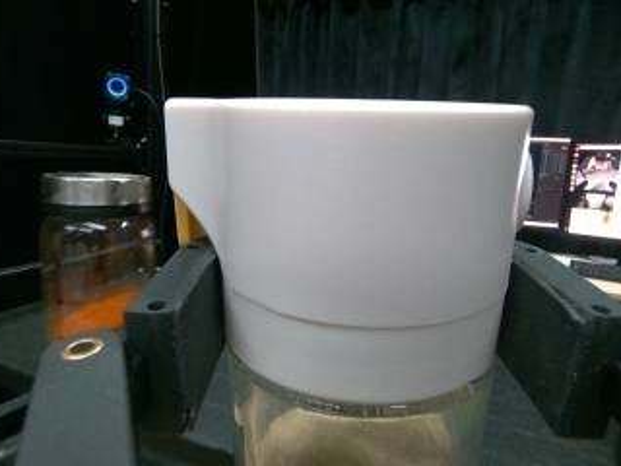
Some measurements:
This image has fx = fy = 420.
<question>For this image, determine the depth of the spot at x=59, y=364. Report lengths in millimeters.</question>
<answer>62mm.</answer>
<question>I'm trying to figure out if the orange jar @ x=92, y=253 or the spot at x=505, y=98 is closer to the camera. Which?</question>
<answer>Should be the orange jar @ x=92, y=253.</answer>
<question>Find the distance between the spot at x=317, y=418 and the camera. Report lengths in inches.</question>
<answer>Its depth is about 3.0in.</answer>
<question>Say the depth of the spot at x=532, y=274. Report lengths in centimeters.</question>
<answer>Somewhere near 8.0cm.</answer>
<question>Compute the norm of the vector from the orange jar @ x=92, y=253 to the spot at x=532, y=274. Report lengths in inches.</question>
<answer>Straight line: 7.5in.</answer>
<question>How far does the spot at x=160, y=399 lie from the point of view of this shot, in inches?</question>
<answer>It's about 2.8in away.</answer>
